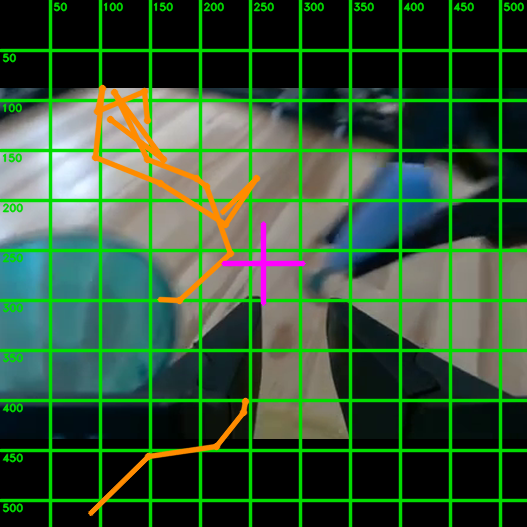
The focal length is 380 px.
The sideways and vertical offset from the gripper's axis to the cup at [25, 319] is 11.2 cm left and 2.7 cm down.
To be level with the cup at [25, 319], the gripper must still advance 4.5 cm.
